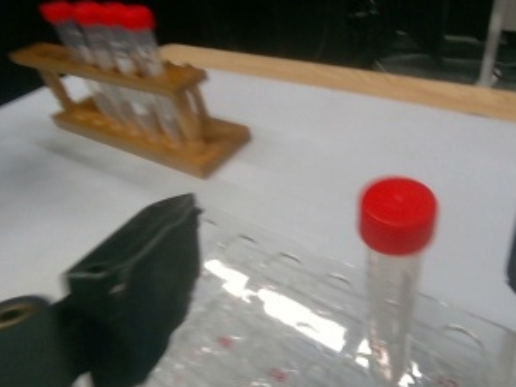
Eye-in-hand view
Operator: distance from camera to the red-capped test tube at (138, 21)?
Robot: 27cm
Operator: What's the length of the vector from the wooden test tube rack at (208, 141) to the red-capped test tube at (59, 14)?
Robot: 15cm
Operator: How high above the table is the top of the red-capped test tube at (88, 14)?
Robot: 13cm
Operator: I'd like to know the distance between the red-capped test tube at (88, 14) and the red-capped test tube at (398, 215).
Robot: 31cm
